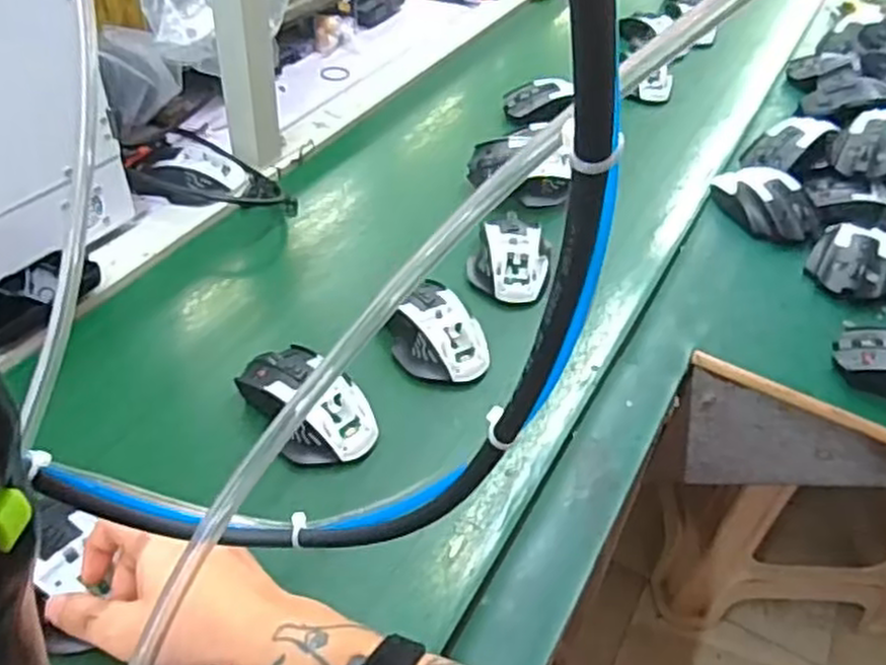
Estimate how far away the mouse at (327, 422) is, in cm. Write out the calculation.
Edge pixels: (270, 351), (348, 463)
True size ≈ 10.1 cm
Size in the image = √((348 − 270)² + (463 − 351)²) = 136 px
Focal length ≈ 770 px
Depth = focal length × true size ÷ size in the image = 770 × 10.1 ÷ 136 = 57.2 cm
